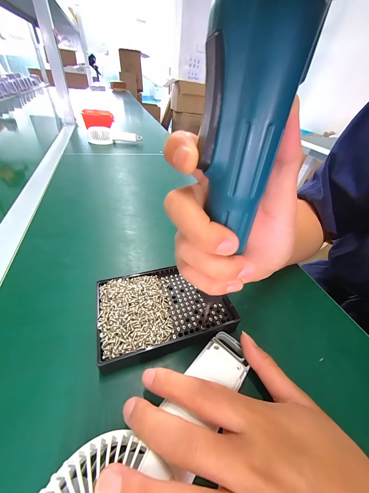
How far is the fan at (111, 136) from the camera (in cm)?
66.8
